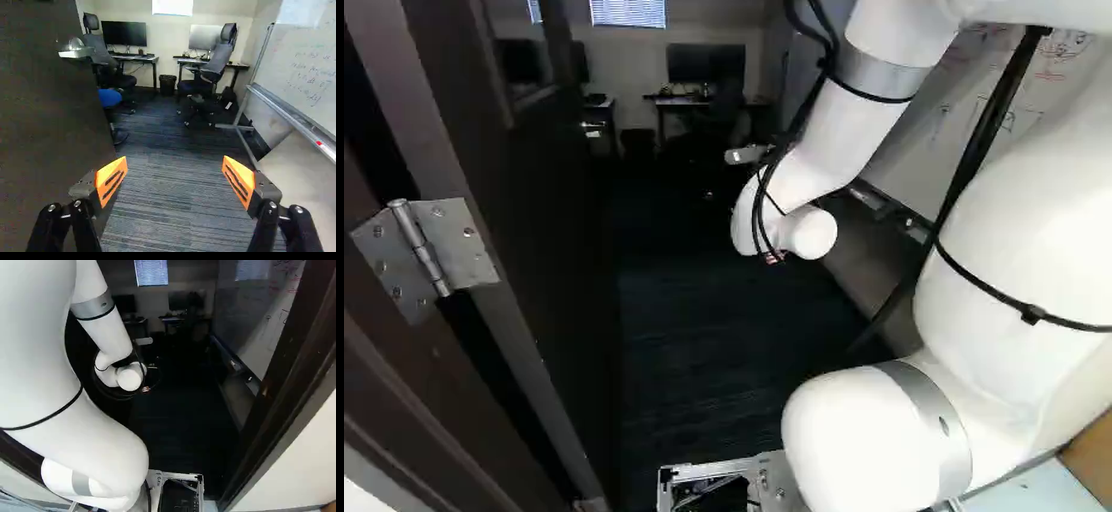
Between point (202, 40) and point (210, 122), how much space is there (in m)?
1.55

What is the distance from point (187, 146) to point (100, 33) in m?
2.83

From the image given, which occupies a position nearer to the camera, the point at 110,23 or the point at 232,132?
the point at 232,132

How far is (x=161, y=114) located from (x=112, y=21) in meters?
1.84

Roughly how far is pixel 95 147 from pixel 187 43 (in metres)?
2.59

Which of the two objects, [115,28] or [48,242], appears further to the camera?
[115,28]

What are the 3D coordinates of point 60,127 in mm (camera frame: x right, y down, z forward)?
(-413, -13, 454)

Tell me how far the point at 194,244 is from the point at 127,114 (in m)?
1.85

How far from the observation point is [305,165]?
33.31 inches

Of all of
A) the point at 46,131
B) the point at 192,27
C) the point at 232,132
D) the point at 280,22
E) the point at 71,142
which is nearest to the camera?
the point at 46,131

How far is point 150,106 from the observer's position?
234.5 cm

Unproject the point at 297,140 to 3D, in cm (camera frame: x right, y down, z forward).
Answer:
(97.5, 7.2, 96.0)

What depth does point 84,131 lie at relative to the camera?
0.59m

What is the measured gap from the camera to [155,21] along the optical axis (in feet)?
7.46

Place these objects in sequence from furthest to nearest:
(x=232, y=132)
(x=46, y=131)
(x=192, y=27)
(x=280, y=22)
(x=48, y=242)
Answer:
(x=192, y=27) > (x=232, y=132) > (x=280, y=22) > (x=46, y=131) > (x=48, y=242)

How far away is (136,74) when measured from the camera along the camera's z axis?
114.38 inches

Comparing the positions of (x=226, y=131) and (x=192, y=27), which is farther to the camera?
(x=192, y=27)

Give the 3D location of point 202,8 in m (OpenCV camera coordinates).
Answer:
(0.514, -2.087, 2.091)

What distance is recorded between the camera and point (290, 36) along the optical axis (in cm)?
90.7

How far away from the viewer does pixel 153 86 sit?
3048 millimetres

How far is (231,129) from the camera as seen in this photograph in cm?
185.0

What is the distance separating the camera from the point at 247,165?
1.32 m

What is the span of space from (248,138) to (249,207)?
6.106ft
